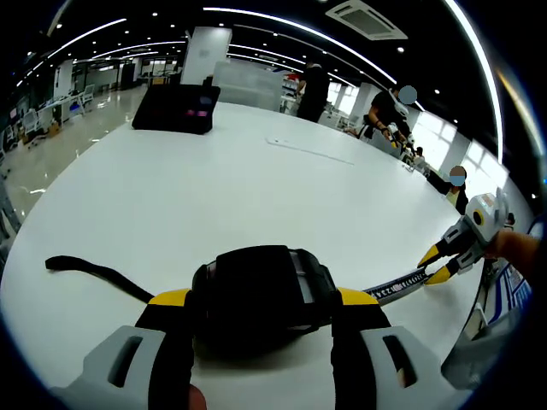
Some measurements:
Prompt: Of the surface at 267,207 and the surface at 230,136, which is a longer way from the camera?
Response: The surface at 230,136.

Prompt: Camera distance of the surface at 415,260? A rough figure will do.
Response: About 25 cm.

Prompt: If you stretched a string from the surface at 267,207 straight to the surface at 415,260, how long would it be? A rough figure will do.
Response: About 30 cm.

Prompt: Please tell me the depth of the surface at 267,97 as seen from the camera. A rough figure will do.
Response: About 101 cm.

Prompt: Which is further off, the surface at 273,217 or the surface at 331,123?
Response: The surface at 331,123.

Prompt: What is the depth value of the surface at 231,152? A rough figure will do.
Response: About 36 cm.

Prompt: Please compute the straight-line distance between the surface at 230,136 and the surface at 267,97. A rough figure will do.
Response: About 78 cm.

